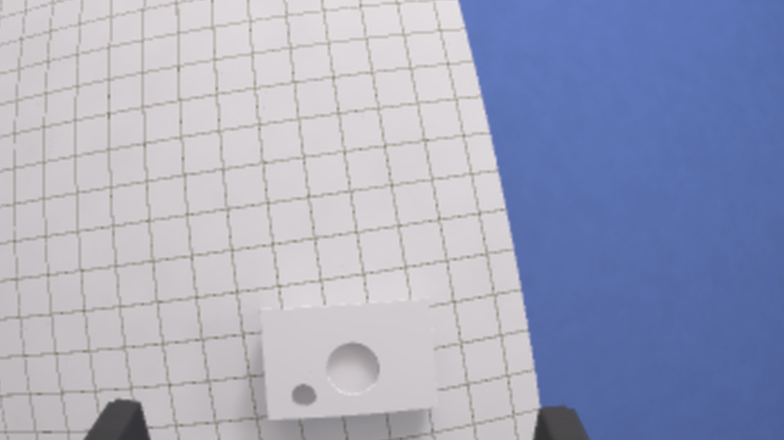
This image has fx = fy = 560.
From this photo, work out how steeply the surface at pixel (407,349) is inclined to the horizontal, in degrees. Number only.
0

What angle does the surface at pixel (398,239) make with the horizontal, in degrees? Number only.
0

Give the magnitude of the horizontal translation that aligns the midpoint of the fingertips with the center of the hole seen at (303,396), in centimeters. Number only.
5.2

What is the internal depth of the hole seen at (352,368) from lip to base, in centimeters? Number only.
0.9

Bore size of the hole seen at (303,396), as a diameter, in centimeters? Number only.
2.2

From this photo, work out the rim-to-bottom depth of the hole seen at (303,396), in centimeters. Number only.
1.5

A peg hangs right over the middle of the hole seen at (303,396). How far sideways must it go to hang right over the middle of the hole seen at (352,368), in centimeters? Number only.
4.9

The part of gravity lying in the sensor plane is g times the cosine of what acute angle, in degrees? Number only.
79

